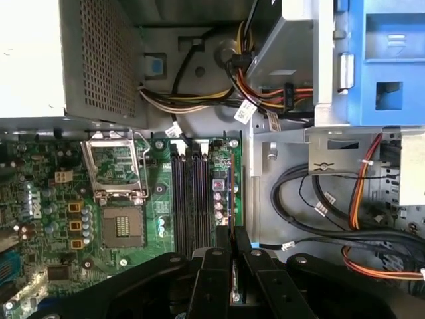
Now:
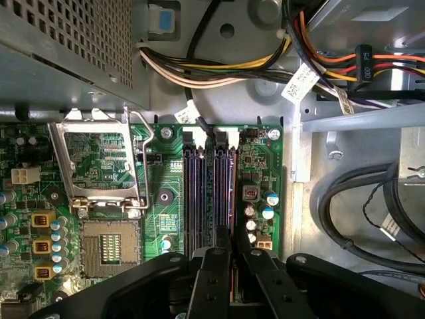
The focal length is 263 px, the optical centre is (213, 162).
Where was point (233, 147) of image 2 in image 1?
[204, 153]
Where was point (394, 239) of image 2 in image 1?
[324, 215]
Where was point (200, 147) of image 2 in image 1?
[182, 154]
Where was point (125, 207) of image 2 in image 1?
[132, 197]
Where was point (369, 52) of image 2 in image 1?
[291, 88]
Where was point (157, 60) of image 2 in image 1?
[151, 96]
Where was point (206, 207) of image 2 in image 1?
[188, 195]
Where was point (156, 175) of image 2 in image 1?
[153, 174]
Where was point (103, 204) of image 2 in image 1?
[117, 195]
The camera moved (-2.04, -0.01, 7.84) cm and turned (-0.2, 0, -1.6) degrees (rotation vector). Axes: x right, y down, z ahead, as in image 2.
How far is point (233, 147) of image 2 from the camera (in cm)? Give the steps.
In image 1: (204, 153)
Lens distortion: small
Without the rotation = (204, 153) rotated by (0.2, 0, 1.6) degrees = (204, 152)
Parallax in x = 204 - 233 = -29 px
Pixels from centre = 204 - 213 = -9 px
Depth = (focal length * move right - pixels from centre * move ahead) / parallax = (263 * (-2.04) - (-9) * 7.84) / (-29) = (-536.52 - (-70.56)) / (-29) = -465.96 / (-29) = 16.1 cm
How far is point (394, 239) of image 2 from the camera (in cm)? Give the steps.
In image 1: (324, 215)
Lens distortion: small
Without the rotation = (324, 215) rotated by (0.2, 0, 1.6) degrees = (322, 217)
Parallax in x = 322 - 394 = -72 px
Pixels from centre = 322 - 213 = 109 px
Depth = (focal length * move right - pixels from centre * move ahead) / parallax = (263 * (-2.04) - 109 * 7.84) / (-72) = (-536.52 - 854.56) / (-72) = -1391.08 / (-72) = 19.3 cm
